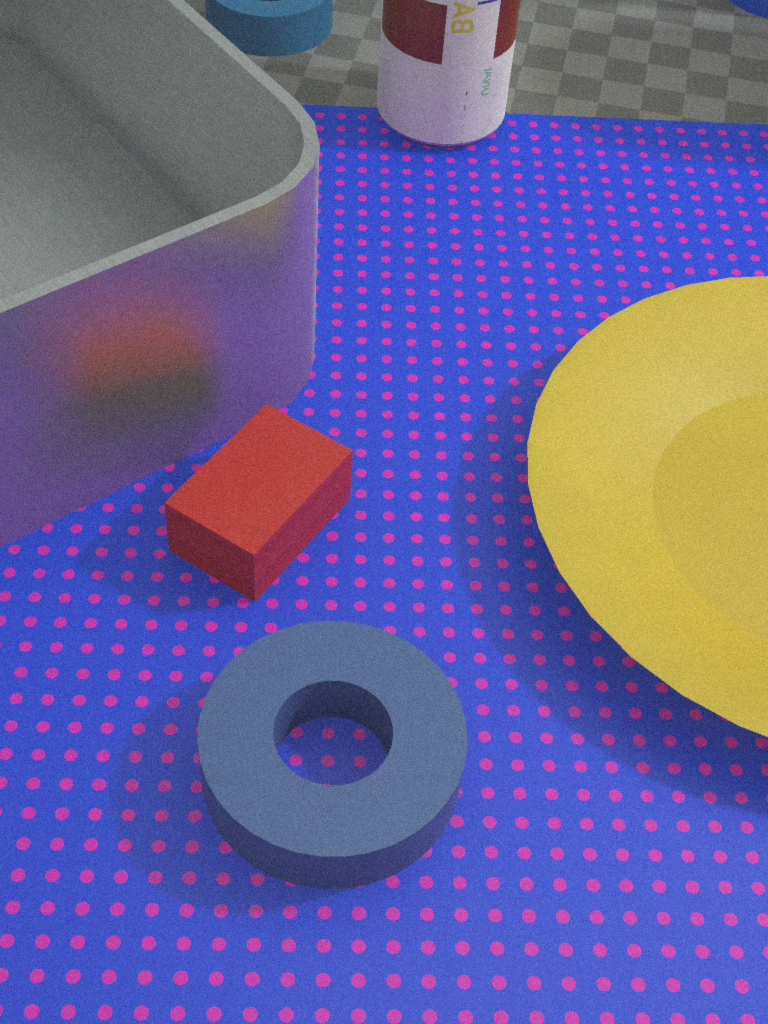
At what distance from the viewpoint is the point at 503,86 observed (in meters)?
0.56

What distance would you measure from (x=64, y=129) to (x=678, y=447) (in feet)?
0.91

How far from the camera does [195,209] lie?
20.70 inches

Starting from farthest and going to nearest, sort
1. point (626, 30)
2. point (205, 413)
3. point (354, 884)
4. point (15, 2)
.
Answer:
1. point (626, 30)
2. point (15, 2)
3. point (205, 413)
4. point (354, 884)

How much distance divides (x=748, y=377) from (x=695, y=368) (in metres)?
0.02

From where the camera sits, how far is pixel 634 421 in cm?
46.9

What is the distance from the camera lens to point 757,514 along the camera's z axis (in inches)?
17.82

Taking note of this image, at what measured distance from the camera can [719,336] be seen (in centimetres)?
49.2

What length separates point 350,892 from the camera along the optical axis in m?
0.37

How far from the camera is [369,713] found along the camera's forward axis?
1.289 ft

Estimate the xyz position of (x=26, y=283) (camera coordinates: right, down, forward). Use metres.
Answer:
(-0.127, -0.081, 0.504)

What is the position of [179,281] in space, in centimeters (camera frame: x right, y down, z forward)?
(-5.8, -6.6, 40.4)

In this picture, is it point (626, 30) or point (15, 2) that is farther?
point (626, 30)

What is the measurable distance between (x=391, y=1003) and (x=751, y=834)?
110mm

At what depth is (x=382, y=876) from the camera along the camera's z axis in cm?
36.9

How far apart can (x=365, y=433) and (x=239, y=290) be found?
0.240 ft

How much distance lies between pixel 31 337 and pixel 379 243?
0.607ft

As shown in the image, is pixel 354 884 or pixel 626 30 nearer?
pixel 354 884

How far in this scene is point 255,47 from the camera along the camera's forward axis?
60.4 centimetres

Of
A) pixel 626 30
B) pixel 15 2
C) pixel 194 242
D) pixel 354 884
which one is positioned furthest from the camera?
pixel 626 30

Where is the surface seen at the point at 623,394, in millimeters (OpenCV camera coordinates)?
(80, -39, 472)

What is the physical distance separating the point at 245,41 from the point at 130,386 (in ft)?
0.81
